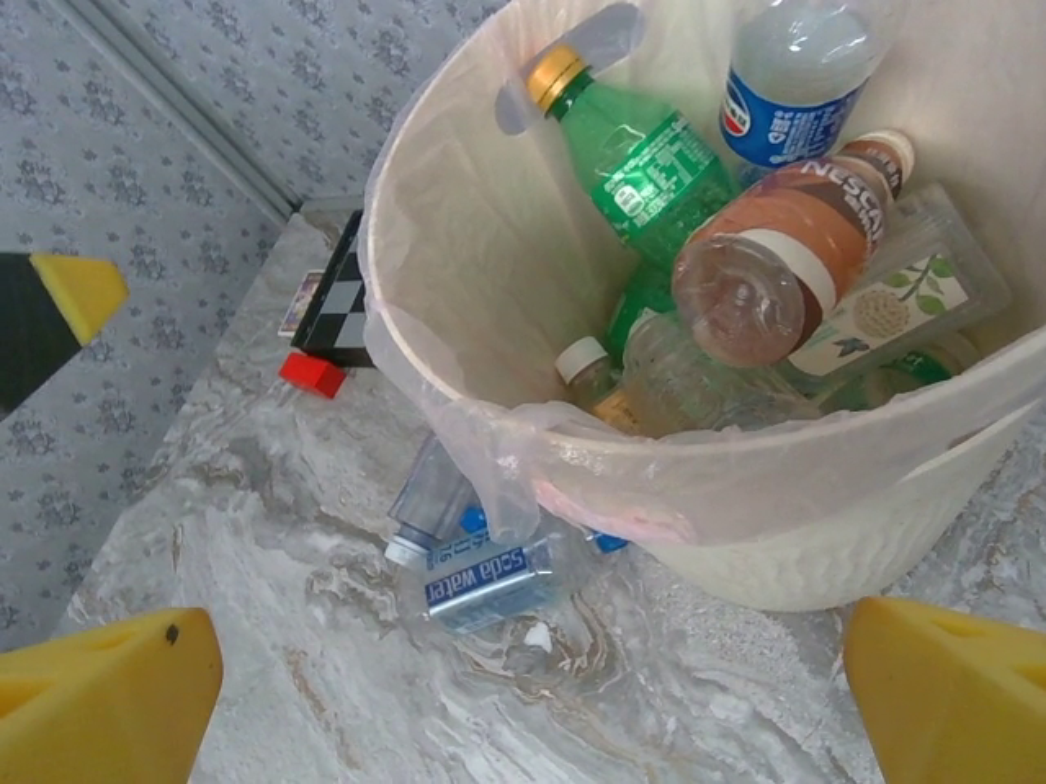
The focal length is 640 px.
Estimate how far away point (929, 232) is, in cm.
27.1
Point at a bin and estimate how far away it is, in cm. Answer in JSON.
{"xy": [492, 262], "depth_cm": 32.9}
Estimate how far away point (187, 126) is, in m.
0.772
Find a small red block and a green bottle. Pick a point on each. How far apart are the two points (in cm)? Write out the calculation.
Small red block: pixel (317, 376), depth: about 63.5 cm
Green bottle: pixel (656, 180), depth: about 29.2 cm
Gap across the image: about 27.9 cm
Depth gap = 63.5 - 29.2 = 34.3 cm
Total distance = sqrt(gap across the image^2 + depth gap^2) = sqrt(27.9^2 + 34.3^2) = 44.2 cm
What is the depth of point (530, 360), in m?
0.357
